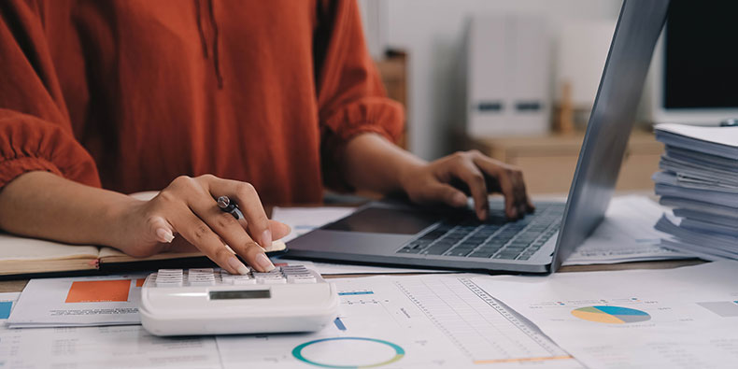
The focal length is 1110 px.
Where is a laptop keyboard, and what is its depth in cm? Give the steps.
Location: (490, 235)
Opposite edges: (397, 252), (560, 224)
Span in the image = sqrt((560 - 397)**2 + (252 - 224)**2) = 165 px
True span ~ 16.0 cm
Distance = focal length * true span / span in the image = 1110 * 16.0 / 165 = 107.6 cm
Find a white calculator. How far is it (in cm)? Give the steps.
Location: (237, 301)
Opposite edges: (142, 303), (336, 299)
Span in the image = sqrt((336 - 142)**2 + (303 - 299)**2) = 194 px
True span ~ 13.8 cm
Distance = focal length * true span / span in the image = 1110 * 13.8 / 194 = 79.0 cm
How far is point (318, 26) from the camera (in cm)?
149.8
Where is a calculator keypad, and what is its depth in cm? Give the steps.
Location: (234, 278)
Opposite edges: (155, 280), (316, 275)
Span in the image = sqrt((316 - 155)**2 + (280 - 275)**2) = 161 px
True span ~ 12.2 cm
Distance = focal length * true span / span in the image = 1110 * 12.2 / 161 = 84.1 cm
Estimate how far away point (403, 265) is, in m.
0.98
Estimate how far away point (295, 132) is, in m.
1.44
